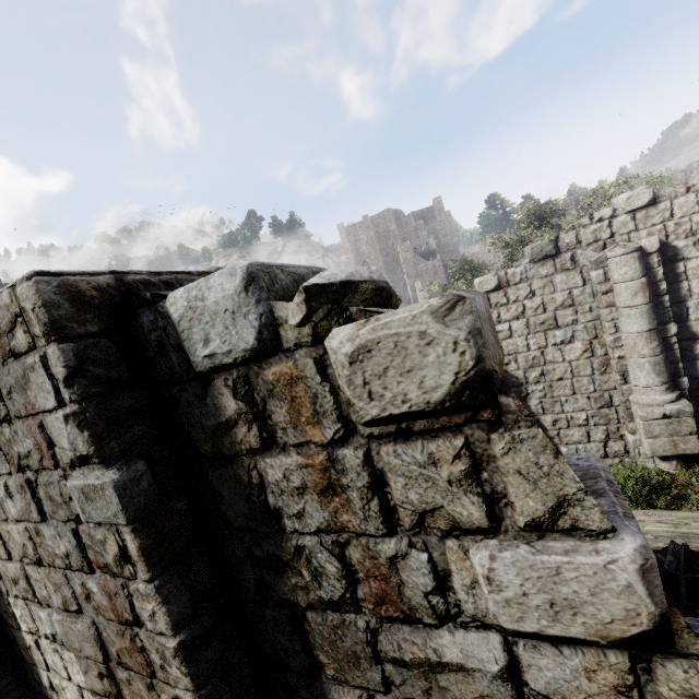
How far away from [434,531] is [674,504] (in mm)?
9062

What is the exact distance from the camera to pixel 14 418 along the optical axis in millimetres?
2037

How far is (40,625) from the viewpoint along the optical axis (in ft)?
12.1

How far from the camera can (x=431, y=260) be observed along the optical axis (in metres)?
56.2

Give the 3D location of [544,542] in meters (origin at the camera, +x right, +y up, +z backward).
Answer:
(0.75, -0.74, -1.34)

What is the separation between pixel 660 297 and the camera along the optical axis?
816 centimetres

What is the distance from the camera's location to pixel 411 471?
152cm

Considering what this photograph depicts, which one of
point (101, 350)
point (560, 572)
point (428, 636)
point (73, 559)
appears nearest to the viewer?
point (560, 572)

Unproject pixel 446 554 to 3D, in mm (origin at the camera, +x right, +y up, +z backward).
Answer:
(426, -904, -1542)

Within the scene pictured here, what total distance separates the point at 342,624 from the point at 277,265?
6.35 ft

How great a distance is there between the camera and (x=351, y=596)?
1.82 metres

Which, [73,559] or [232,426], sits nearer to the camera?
[232,426]

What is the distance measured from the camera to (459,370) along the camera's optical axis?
1309mm

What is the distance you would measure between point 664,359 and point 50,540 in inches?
436

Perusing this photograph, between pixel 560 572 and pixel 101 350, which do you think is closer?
pixel 560 572

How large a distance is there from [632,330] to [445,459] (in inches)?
367

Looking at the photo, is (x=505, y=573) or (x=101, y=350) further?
(x=101, y=350)

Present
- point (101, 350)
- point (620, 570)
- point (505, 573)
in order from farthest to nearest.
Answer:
point (101, 350) → point (505, 573) → point (620, 570)

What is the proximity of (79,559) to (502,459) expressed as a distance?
2.48 meters

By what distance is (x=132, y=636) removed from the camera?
2.03m

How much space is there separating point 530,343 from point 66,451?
10257mm

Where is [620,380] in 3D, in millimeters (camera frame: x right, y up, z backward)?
(6850, -786, -8820)

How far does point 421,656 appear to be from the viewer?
1722mm
